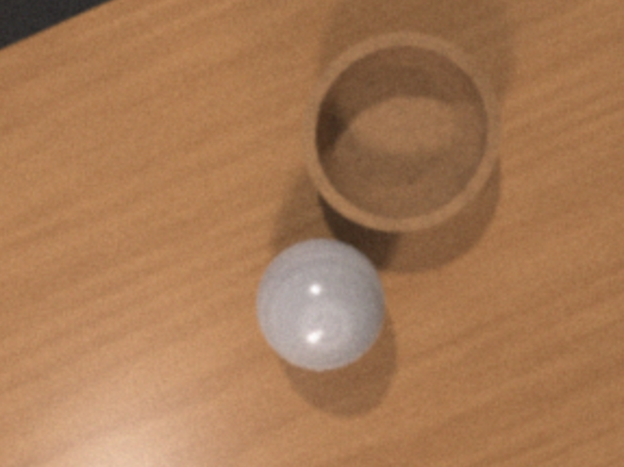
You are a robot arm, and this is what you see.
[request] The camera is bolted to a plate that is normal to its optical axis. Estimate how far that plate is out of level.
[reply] roughly 16 deg
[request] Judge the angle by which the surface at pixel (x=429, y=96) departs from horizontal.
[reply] roughly 1 deg
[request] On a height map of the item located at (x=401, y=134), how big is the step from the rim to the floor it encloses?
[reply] roughly 1.9 centimetres
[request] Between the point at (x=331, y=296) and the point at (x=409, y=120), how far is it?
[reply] roughly 6.9 centimetres
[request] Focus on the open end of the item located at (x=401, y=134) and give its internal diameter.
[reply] roughly 5.5 centimetres
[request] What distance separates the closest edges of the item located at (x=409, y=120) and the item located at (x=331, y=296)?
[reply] roughly 0.9 centimetres
